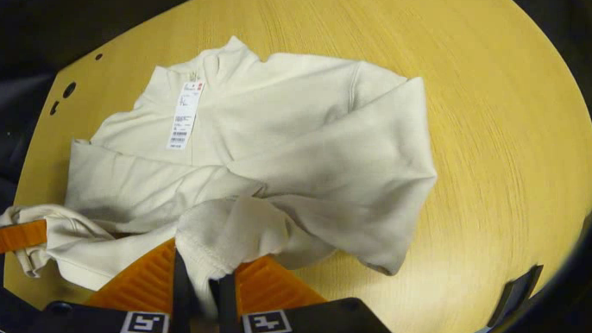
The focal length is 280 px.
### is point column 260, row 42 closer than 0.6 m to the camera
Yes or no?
Yes.

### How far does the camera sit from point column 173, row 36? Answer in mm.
451 mm, roughly.

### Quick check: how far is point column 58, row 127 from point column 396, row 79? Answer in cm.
66.9 cm or so.

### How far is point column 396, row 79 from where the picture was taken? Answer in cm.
About 29.7 cm.

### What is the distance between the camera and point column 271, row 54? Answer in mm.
The depth is 374 mm.

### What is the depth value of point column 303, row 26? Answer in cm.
Point column 303, row 26 sits about 38.1 cm away.

